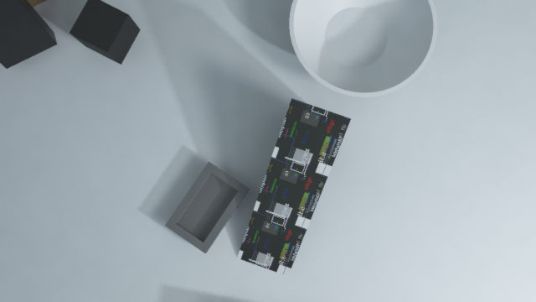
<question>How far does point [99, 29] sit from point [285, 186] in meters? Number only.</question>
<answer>0.245</answer>
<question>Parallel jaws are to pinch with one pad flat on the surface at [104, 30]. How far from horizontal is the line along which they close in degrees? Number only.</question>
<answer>90</answer>
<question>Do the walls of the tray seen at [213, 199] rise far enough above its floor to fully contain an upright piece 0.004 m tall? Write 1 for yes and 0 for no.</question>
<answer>1</answer>
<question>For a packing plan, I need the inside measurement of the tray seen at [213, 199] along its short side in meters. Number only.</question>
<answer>0.035</answer>
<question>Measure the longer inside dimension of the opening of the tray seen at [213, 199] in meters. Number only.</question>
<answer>0.064</answer>
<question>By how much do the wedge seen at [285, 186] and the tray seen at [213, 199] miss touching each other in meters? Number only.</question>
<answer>0.012</answer>
